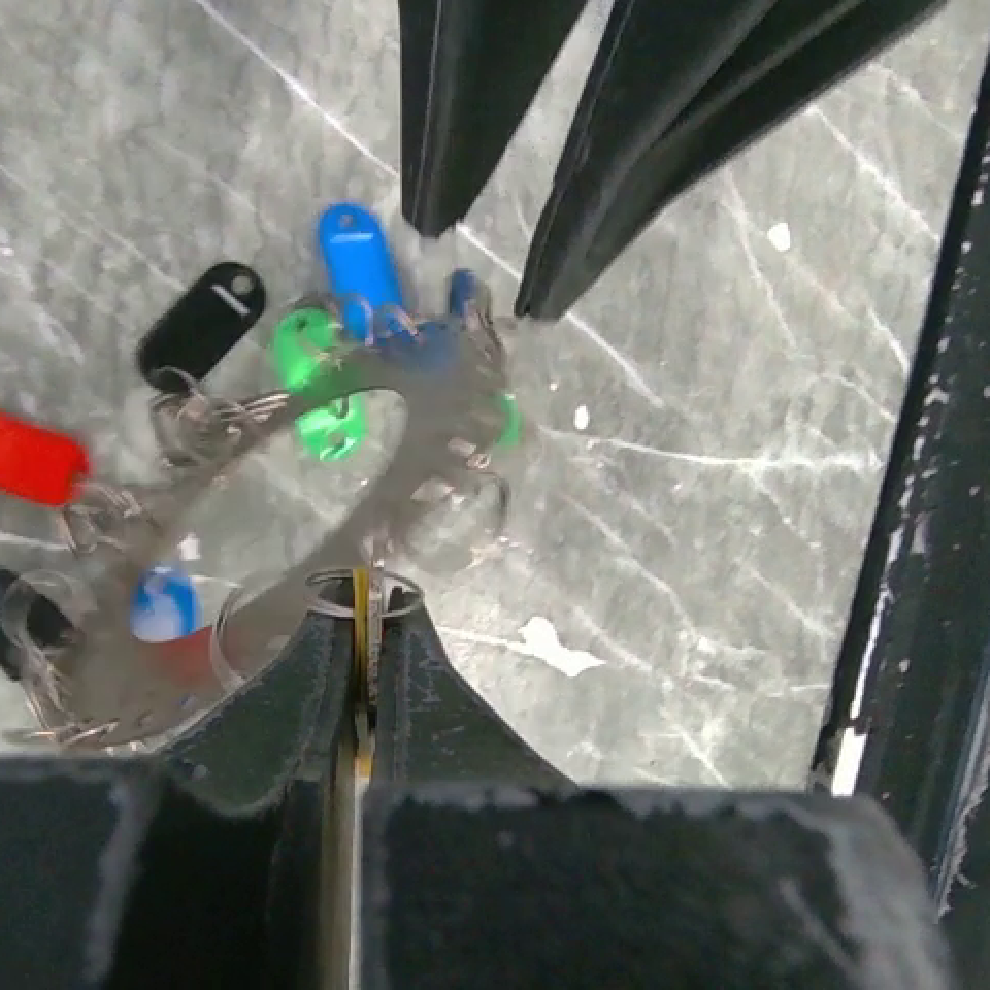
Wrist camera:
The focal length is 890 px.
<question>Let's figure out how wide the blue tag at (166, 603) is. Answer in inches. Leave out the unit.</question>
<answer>0.8</answer>
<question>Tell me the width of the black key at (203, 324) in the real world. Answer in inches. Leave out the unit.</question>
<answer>0.8</answer>
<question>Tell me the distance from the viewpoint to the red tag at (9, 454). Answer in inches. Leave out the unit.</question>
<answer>10.3</answer>
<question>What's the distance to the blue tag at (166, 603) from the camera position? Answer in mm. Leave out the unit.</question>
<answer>275</answer>
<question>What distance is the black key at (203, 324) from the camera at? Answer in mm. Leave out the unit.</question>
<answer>280</answer>
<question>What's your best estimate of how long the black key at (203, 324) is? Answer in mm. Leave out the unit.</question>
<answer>48</answer>
